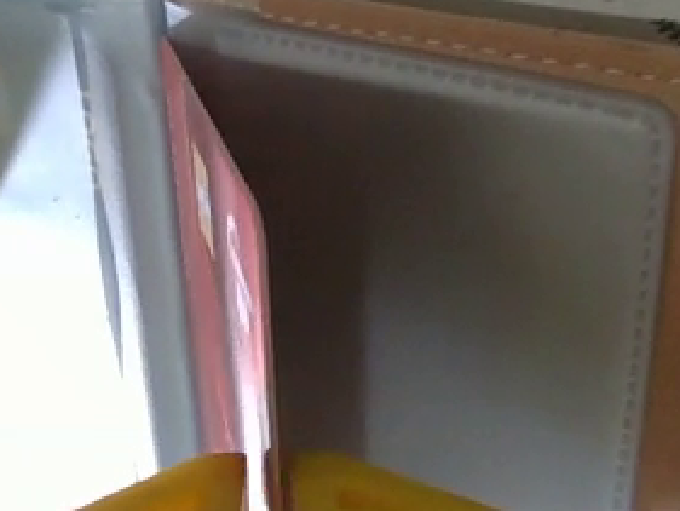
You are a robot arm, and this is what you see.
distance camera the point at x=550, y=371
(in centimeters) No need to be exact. 11 cm.
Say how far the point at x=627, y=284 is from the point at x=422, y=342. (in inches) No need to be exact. 1 in.
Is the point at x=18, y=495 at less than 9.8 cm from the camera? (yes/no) No.
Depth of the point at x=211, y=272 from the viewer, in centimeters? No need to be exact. 12 cm.
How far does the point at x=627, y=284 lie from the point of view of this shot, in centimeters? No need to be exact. 10 cm.
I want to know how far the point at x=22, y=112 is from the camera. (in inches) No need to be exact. 5 in.
